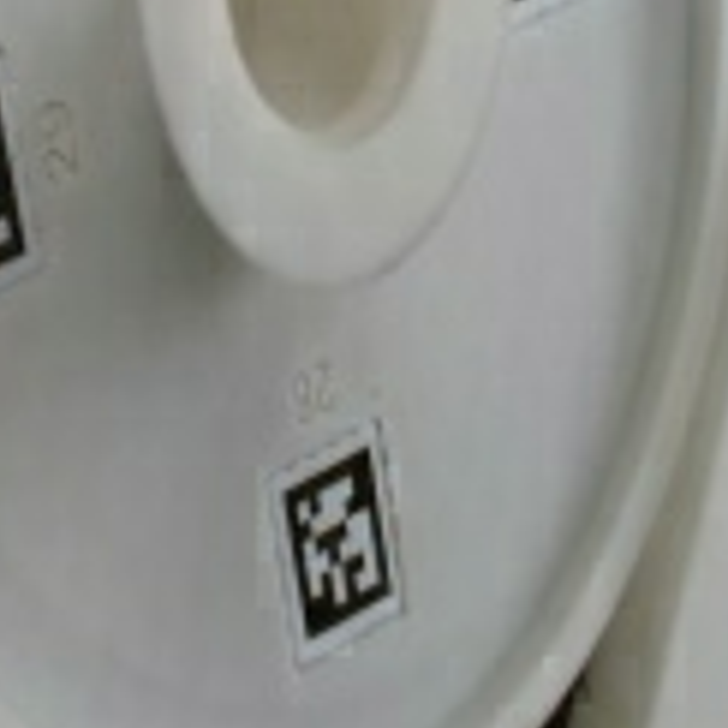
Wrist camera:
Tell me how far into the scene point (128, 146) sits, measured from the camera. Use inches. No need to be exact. 8 in.
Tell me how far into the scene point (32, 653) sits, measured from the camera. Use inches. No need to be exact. 8 in.
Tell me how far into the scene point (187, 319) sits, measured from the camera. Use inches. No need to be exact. 8 in.
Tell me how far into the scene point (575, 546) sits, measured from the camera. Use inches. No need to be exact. 8 in.
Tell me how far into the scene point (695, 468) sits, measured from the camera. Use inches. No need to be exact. 8 in.
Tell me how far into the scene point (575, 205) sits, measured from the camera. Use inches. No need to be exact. 8 in.
